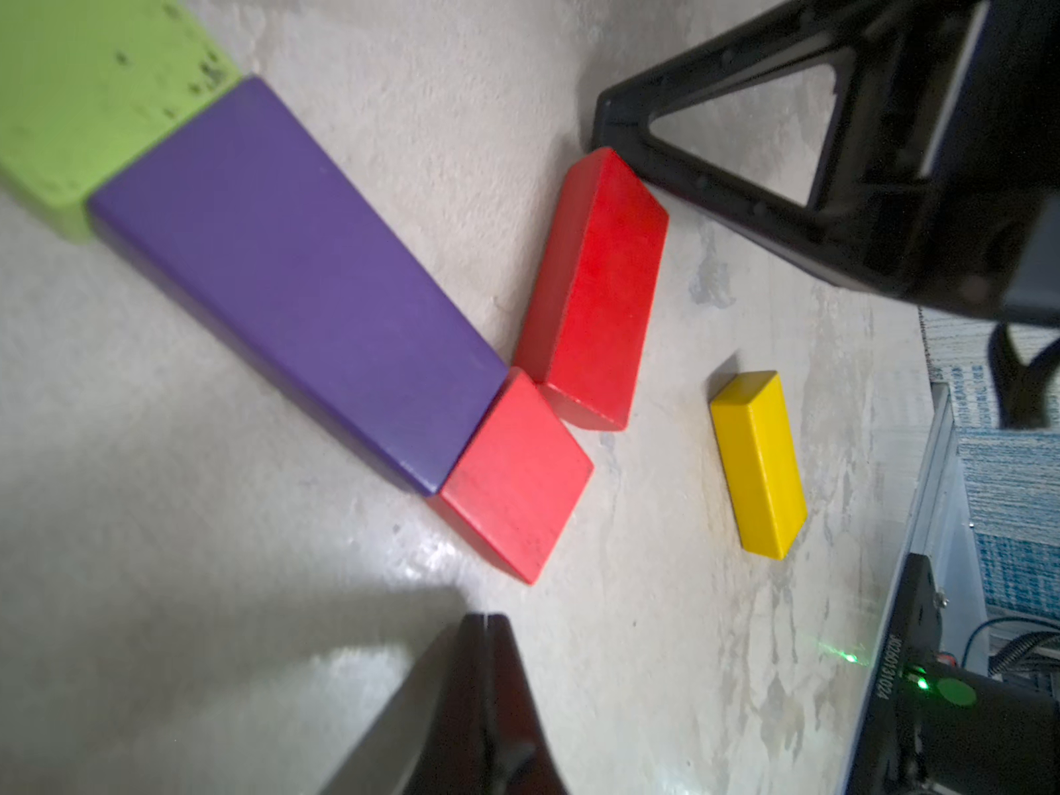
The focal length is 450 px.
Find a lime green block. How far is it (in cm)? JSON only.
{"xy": [53, 87], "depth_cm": 5.0}
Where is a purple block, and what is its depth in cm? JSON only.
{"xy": [234, 211], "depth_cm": 6.0}
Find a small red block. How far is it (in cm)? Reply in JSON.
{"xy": [508, 495], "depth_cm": 8.5}
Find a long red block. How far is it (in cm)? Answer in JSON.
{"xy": [579, 352], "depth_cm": 10.2}
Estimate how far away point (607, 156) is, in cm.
11.2
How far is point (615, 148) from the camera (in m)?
0.120
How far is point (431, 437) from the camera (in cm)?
7.6
